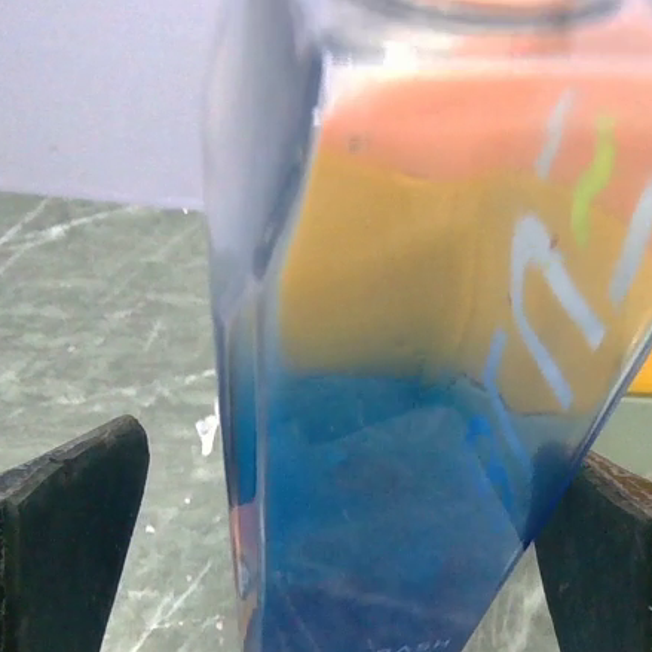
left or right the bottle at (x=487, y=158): right
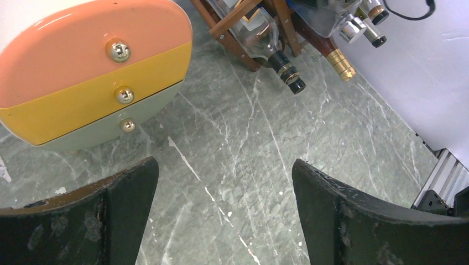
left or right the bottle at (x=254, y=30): right
